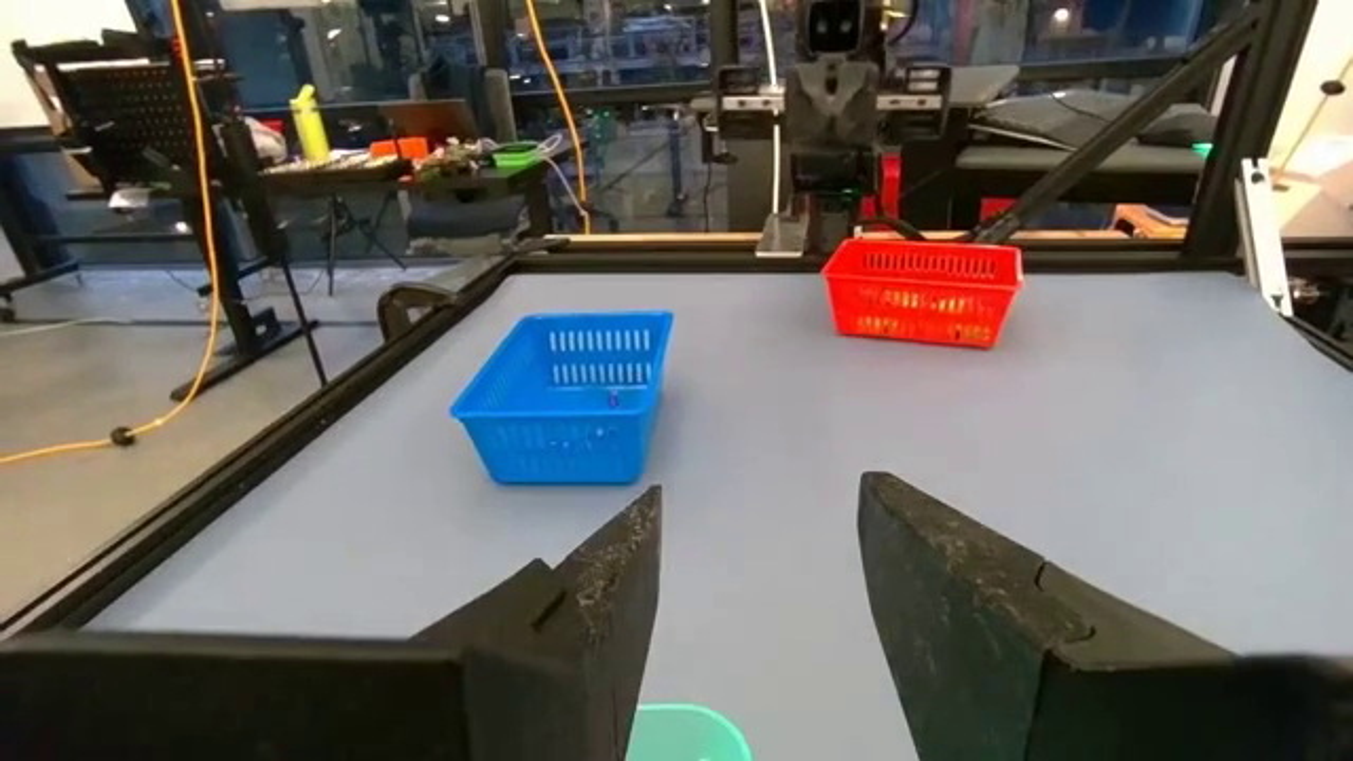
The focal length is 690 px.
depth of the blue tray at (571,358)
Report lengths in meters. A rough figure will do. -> 0.51
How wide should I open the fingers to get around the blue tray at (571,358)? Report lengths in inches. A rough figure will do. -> 5
